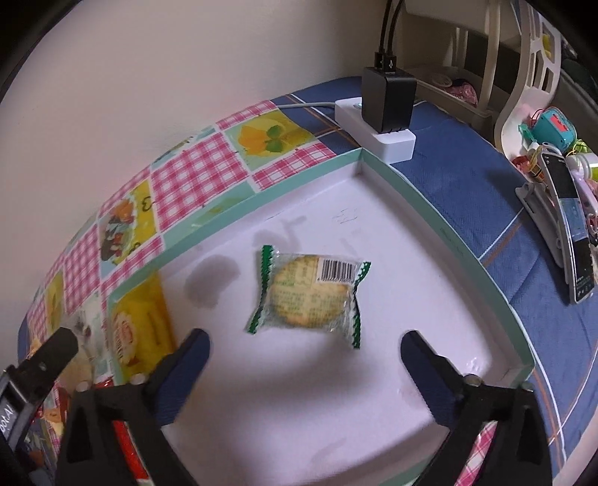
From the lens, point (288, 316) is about 14.1 centimeters away.
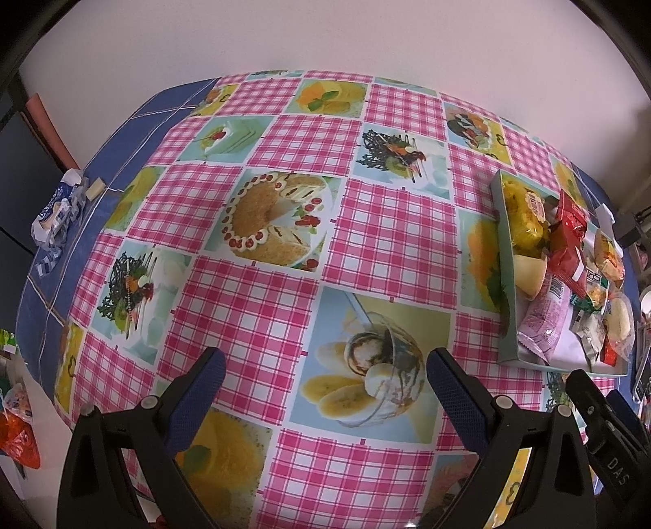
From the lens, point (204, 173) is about 26.9 centimeters away.
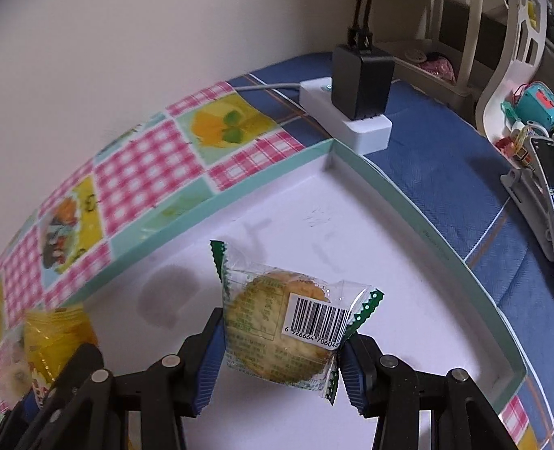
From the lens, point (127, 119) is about 29.3 centimeters away.
